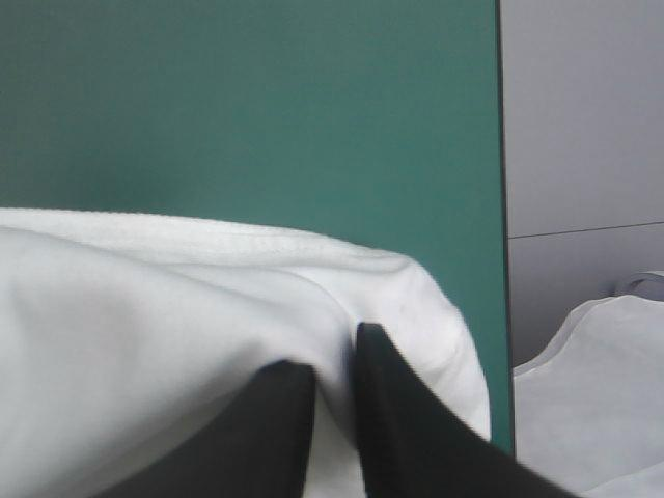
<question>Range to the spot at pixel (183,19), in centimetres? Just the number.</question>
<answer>15.8</answer>
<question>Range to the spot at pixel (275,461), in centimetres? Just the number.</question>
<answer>6.7</answer>
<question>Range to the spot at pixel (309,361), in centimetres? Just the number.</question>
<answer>10.0</answer>
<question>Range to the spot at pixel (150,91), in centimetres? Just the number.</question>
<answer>15.5</answer>
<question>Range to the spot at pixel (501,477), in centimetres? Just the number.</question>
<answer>6.3</answer>
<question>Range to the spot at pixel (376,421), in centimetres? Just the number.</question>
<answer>8.7</answer>
